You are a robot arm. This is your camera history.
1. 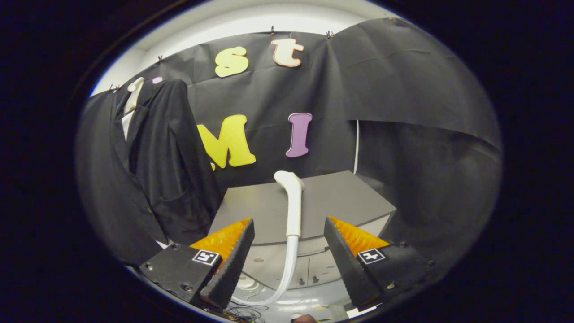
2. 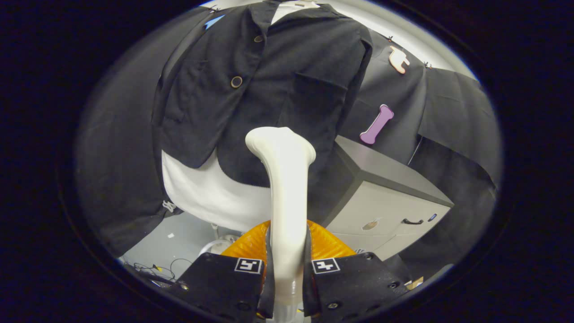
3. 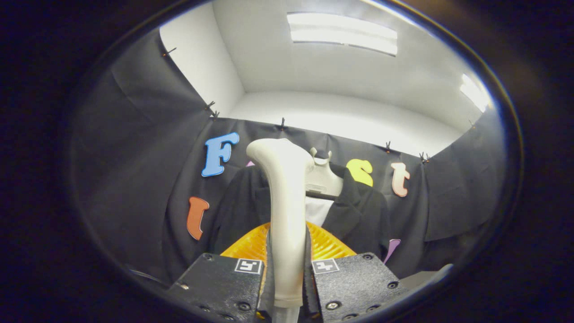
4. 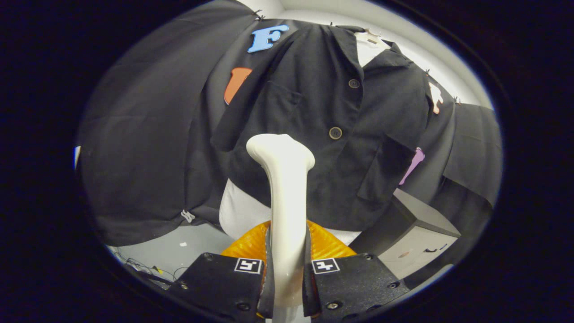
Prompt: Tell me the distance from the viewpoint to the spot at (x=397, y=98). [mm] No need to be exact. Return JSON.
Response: {"value_mm": 225}

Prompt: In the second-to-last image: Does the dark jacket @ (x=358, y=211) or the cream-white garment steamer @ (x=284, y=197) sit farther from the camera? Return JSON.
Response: {"value": "dark jacket"}

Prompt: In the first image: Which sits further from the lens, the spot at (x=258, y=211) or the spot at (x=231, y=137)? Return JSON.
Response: {"value": "spot at (x=231, y=137)"}

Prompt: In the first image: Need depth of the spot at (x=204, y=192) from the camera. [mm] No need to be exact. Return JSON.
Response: {"value_mm": 374}

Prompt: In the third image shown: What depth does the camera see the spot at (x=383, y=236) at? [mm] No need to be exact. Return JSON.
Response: {"value_mm": 228}

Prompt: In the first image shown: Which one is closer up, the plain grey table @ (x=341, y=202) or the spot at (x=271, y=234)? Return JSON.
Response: {"value": "spot at (x=271, y=234)"}

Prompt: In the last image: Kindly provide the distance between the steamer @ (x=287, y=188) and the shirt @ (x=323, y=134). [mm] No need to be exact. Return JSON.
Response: {"value_mm": 174}

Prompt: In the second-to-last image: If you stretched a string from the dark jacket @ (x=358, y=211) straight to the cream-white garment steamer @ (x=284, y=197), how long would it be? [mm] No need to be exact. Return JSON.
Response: {"value_mm": 210}

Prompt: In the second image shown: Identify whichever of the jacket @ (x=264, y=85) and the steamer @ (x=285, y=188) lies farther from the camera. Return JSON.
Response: {"value": "jacket"}

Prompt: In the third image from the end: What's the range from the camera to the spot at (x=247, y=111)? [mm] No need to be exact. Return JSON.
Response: {"value_mm": 226}

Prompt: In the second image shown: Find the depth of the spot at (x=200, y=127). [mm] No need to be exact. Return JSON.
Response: {"value_mm": 227}

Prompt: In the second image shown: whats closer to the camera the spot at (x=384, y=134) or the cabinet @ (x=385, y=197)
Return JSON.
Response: {"value": "cabinet @ (x=385, y=197)"}

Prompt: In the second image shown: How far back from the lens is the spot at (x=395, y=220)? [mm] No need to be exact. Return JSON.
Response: {"value_mm": 269}

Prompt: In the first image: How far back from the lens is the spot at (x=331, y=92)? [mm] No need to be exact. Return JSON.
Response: {"value_mm": 778}

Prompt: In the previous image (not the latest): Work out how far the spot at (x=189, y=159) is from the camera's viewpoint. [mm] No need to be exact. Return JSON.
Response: {"value_mm": 735}

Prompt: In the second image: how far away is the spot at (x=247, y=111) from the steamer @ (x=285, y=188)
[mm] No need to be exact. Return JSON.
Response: {"value_mm": 180}

